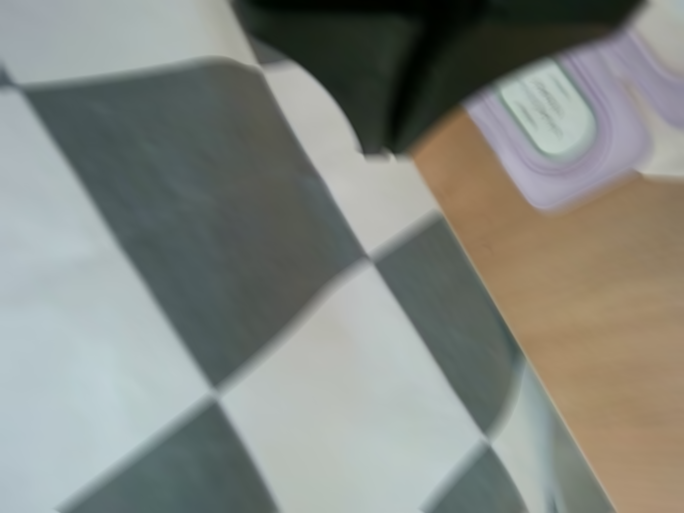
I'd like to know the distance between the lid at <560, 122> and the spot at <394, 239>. 0.141 m
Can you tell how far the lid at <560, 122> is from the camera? 0.207 m
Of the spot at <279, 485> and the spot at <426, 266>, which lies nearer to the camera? The spot at <279, 485>
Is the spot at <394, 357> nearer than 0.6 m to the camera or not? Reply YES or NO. YES
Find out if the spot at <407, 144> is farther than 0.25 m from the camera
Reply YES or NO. NO
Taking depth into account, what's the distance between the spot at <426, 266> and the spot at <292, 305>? 0.129 m
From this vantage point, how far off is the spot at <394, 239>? 0.316 m
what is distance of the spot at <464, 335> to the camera 0.323 m
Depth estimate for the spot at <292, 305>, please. 0.239 m
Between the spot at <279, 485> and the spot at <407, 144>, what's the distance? 0.176 m
